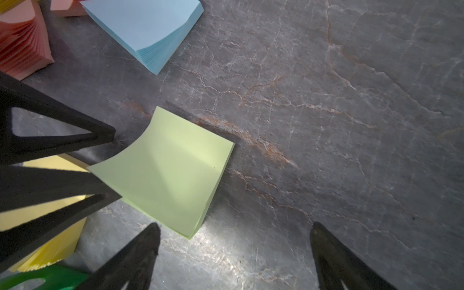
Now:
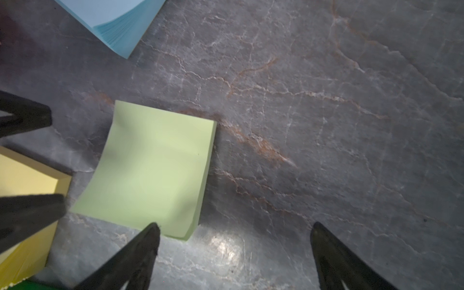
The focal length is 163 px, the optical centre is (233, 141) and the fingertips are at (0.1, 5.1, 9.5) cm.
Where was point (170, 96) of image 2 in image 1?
[191, 106]
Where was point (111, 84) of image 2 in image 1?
[142, 96]
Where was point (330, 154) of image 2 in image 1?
[328, 157]
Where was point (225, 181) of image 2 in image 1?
[236, 179]
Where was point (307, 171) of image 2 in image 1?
[307, 172]
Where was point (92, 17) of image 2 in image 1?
[135, 43]
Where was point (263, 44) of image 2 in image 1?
[270, 65]
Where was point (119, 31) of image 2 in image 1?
[154, 53]
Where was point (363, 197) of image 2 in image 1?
[357, 196]
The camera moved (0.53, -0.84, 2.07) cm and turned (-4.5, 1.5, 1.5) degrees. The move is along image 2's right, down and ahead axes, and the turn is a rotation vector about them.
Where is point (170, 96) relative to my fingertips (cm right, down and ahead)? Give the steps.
In image 1: (191, 106)
Lens distortion: small
Without the rotation = (191, 106) rotated by (4.5, -1.5, -1.5) degrees = (184, 93)
Parallax in x = 184 - 170 = 14 px
Pixels from centre = 184 - 233 = -49 px
Depth = (focal length * move right - pixels from centre * move ahead) / parallax = (163 * 0.53 - (-49) * 2.07) / 14 = (86.39 - (-101.43)) / 14 = 187.82 / 14 = 13.4 cm
Right of the camera: about -5.1 cm
Down from the camera: about -3.4 cm
From the fingertips = (right, down, depth) - fingertips = (-5.1, -3.4, 13.4) - (0.1, 5.1, 9.5) = (-5.2, -8.5, 3.9) cm
Would the fingertips close on that exact spot? no
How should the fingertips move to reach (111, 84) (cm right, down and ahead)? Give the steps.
In image 1: (142, 96)
Lens distortion: small
Without the rotation = (142, 96) rotated by (4.5, -1.5, -1.5) degrees = (133, 84)
Parallax in x = 133 - 111 = 22 px
Pixels from centre = 133 - 233 = -100 px
Depth = (focal length * move right - pixels from centre * move ahead) / parallax = (163 * 0.53 - (-100) * 2.07) / 22 = (86.39 - (-207)) / 22 = 293.39 / 22 = 13.3 cm
Right of the camera: about -10.0 cm
Down from the camera: about -4.3 cm
From the fingertips = (right, down, depth) - fingertips = (-10.0, -4.3, 13.3) - (0.1, 5.1, 9.5) = (-10.1, -9.4, 3.8) cm
Would the fingertips close on that exact spot? no
